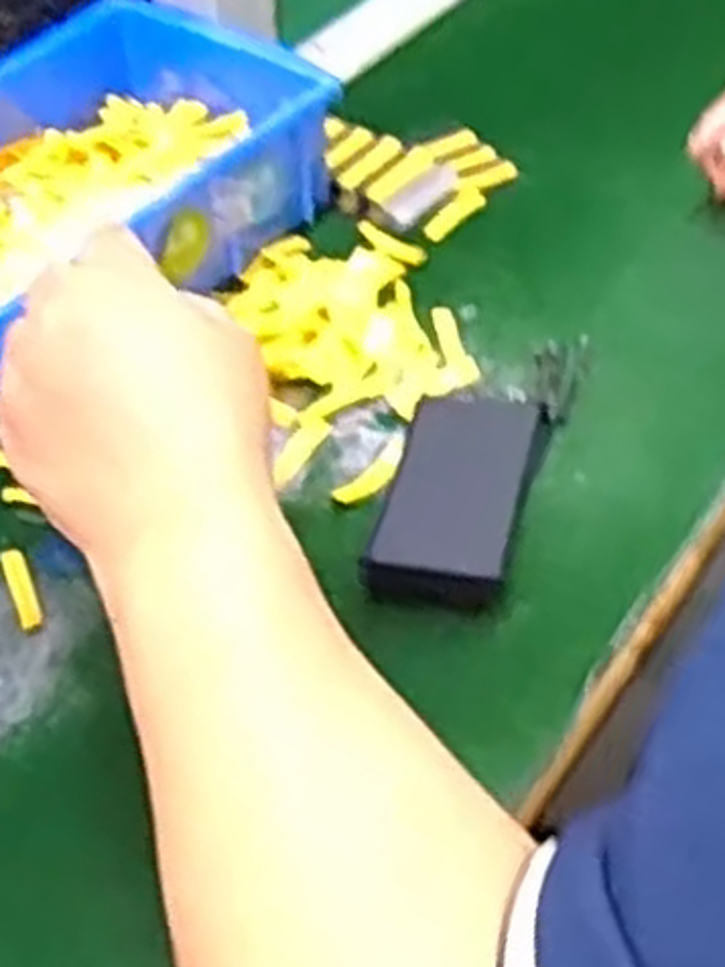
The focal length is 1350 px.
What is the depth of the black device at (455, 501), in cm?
46.9
